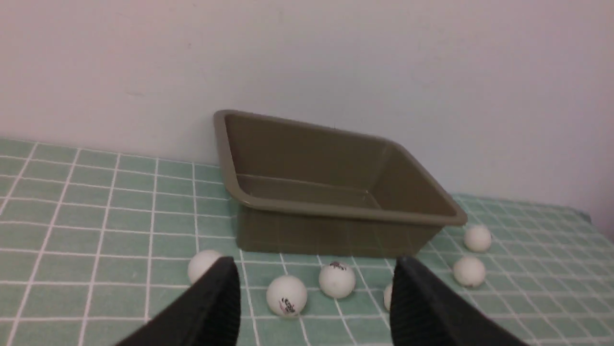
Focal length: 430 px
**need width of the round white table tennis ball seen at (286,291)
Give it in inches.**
1.6 in.

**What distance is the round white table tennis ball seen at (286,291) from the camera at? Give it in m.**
0.414 m.

